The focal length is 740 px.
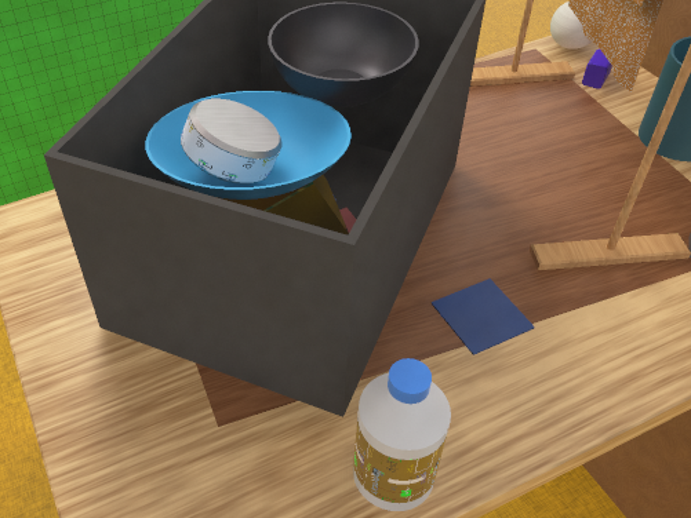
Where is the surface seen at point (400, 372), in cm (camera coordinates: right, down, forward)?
(3.8, 8.1, 53.3)

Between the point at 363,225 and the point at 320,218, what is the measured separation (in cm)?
16.5

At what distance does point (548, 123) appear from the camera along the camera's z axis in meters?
0.982

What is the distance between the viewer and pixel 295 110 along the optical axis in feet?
2.351

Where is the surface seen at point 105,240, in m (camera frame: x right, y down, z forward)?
(-0.204, -0.016, 0.616)

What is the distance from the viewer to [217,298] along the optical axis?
0.614 metres

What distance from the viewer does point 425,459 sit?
557mm

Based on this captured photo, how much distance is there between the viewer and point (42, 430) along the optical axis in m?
0.645

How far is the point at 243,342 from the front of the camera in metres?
0.646

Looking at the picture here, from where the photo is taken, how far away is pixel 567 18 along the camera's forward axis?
1.062m

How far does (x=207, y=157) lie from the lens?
613 mm

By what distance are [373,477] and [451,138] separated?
390 millimetres

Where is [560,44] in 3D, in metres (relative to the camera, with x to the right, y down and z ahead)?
(0.303, -0.305, 1.093)

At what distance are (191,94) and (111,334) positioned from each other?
0.258m

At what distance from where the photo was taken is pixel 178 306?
64.5cm
